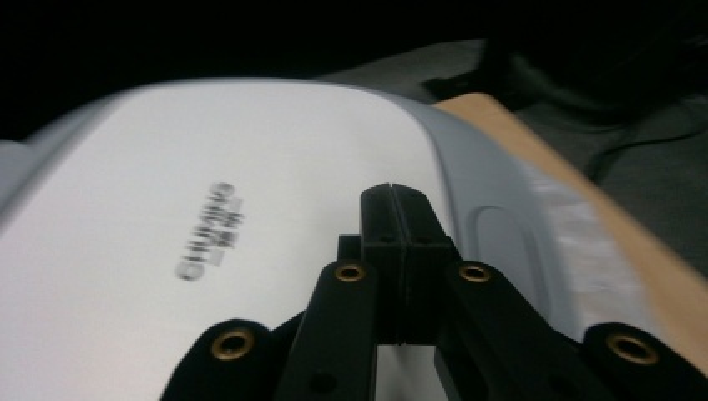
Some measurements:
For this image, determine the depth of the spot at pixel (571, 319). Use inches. 4.3 inches
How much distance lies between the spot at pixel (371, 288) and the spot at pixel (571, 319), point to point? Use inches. 3.0 inches
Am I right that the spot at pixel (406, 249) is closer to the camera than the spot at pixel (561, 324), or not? yes
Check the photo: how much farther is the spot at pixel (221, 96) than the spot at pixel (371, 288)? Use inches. 4.0 inches
